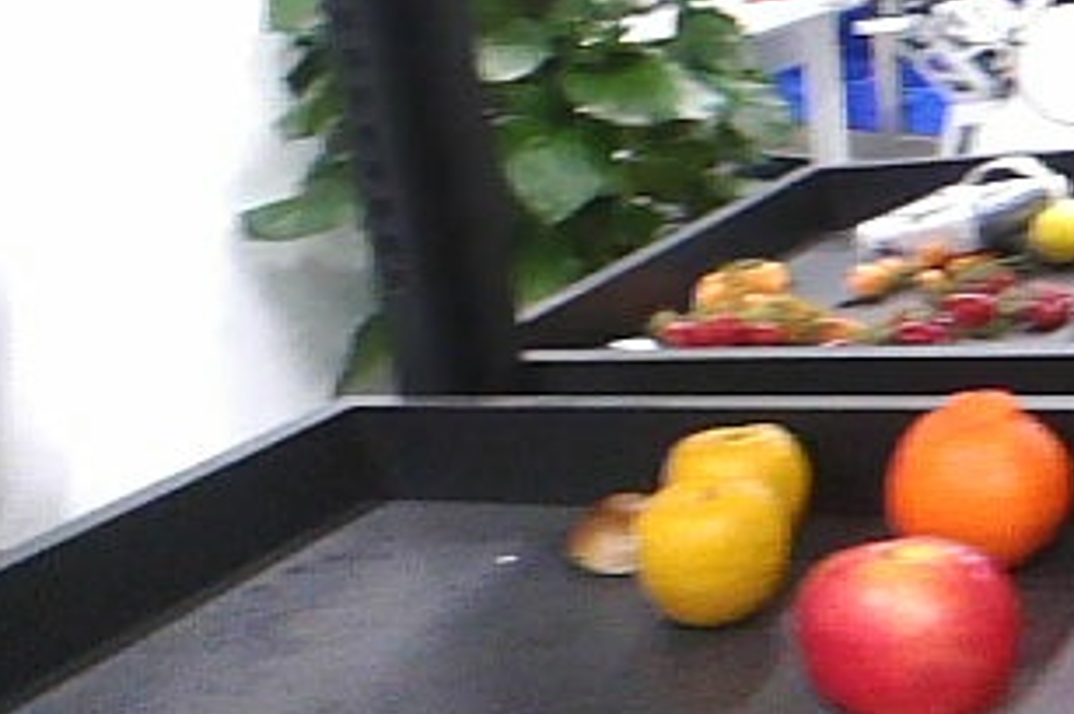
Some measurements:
Planning a pinch grasp on the lemon located at (711, 537): how wide is it?
=> 7.9 centimeters
Checking: how far is the lemon located at (711, 537) from the red apple located at (904, 624)?
=> 18.8 centimeters
